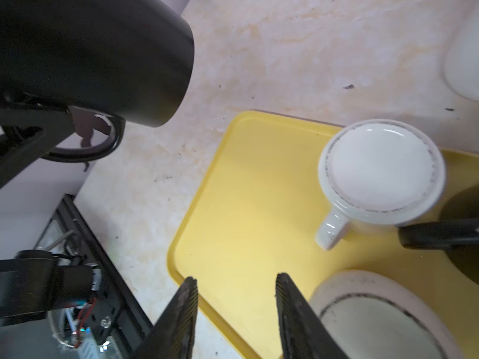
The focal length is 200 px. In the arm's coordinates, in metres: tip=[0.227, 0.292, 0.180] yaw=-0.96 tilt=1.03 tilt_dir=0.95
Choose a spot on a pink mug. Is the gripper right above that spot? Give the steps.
Pink mug: pixel (376, 320)
Where the gripper would land: (306, 281)
Error right in the image ≈ 0.056 m
Error up in the image ≈ -0.018 m
Image right, in the arm's axes = (cos(yaw), sin(yaw)) = (cos(-0.96), sin(-0.96)) = (0.574, -0.819)
Image up, in the arm's axes = (-sin(yaw), cos(yaw)) = (0.819, 0.574)
Move = error right × image right + error up × image up = 0.056 × (0.574, -0.819) + (-0.018) × (0.819, 0.574) = (0.017, -0.056) m
New position = tip + move = (0.227, 0.292) + (0.017, -0.056) = (0.244, 0.236) m
Distance to move = √(0.017² + (-0.056)²) = 0.059 m
Lined up (within 0.02 m)? 0.059 ≥ 0.02, so no
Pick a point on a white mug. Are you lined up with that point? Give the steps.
White mug: pixel (382, 167)
Where the gripper would land: (306, 281)
Error right in the image ≈ 0.086 m
Error up in the image ≈ 0.073 m
Image right, in the arm's axes = (cos(yaw), sin(yaw)) = (cos(-0.96), sin(-0.96)) = (0.574, -0.819)
Image up, in the arm's axes = (-sin(yaw), cos(yaw)) = (0.819, 0.574)
Move = error right × image right + error up × image up = 0.086 × (0.574, -0.819) + 0.073 × (0.819, 0.574) = (0.109, -0.029) m
New position = tip + move = (0.227, 0.292) + (0.109, -0.029) = (0.336, 0.263) m
Distance to move = √(0.109² + (-0.029)²) = 0.113 m
Lined up (within 0.02 m)? 0.113 ≥ 0.02, so no
